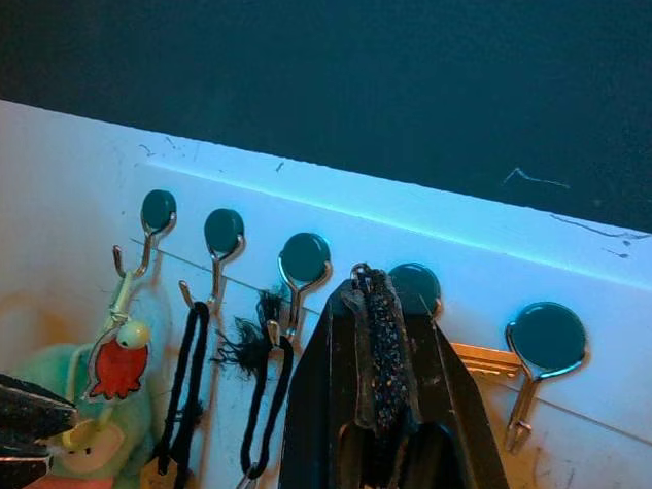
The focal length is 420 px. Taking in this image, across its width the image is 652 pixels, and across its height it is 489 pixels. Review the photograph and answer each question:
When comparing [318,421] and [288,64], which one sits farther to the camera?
[288,64]

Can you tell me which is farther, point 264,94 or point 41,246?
point 41,246

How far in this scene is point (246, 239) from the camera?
6.73 inches

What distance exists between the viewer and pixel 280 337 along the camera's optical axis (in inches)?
6.19

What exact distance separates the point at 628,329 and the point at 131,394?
182mm

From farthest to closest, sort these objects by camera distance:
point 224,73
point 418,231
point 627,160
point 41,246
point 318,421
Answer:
1. point 41,246
2. point 224,73
3. point 418,231
4. point 627,160
5. point 318,421

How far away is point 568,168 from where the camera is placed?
0.389ft

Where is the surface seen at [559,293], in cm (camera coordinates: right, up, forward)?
(6.7, -1.4, 11.8)

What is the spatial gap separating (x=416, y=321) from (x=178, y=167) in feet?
0.479

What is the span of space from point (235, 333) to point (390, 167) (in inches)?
3.66

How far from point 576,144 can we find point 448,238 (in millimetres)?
45

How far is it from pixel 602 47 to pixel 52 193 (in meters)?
0.272

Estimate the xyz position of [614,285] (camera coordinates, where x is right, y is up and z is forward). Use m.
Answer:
(0.078, -0.011, 0.112)

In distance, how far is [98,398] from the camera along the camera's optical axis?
0.531 ft

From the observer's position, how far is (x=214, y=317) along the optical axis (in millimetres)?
179

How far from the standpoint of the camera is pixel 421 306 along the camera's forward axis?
0.093 metres

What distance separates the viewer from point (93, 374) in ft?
0.524

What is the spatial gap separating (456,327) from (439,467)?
0.228 feet

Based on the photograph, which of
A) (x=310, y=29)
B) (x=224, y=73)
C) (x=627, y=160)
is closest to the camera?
(x=627, y=160)

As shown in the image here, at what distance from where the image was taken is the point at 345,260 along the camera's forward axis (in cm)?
15.0

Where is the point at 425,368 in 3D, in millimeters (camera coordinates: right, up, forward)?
(18, -23, 76)

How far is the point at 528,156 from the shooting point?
123 mm
